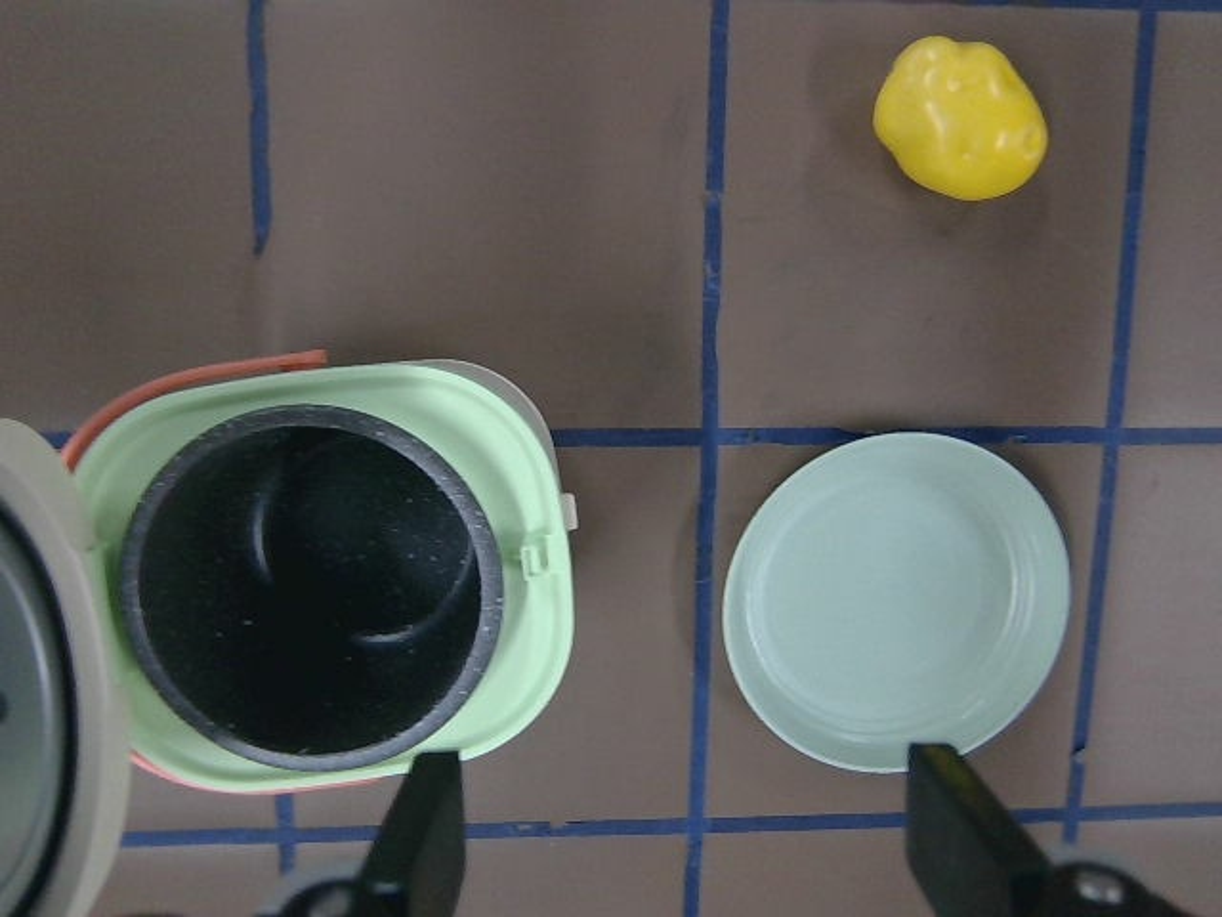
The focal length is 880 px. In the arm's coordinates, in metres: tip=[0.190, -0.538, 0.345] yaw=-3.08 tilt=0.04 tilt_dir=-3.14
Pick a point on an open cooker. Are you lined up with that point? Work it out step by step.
Open cooker: at (524, 553)
Where the gripper would land: (615, 502)
Offset right in the picture ≈ -0.040 m
Offset up in the picture ≈ 0.008 m, after correcting for the viewing angle (in raw pixels, the point is below the landing spot)
Picture right, in the arm's axes = (cos(yaw), sin(yaw)) = (cos(-3.08), sin(-3.08)) = (-0.998, -0.062)
Picture up, in the arm's axes = (-sin(yaw), cos(yaw)) = (0.062, -0.998)
Move = offset right * picture right + offset up * picture up = -0.040 * (-0.998, -0.062) + 0.008 * (0.062, -0.998) = (0.040, -0.006) m
Target = tip + move = (0.190, -0.538) + (0.040, -0.006) = (0.230, -0.544) m
Length of the move = sqrt(0.040^2 + (-0.006)^2) = 0.040 m
Lined up (within 0.02 m)? 0.040 >= 0.02, so no
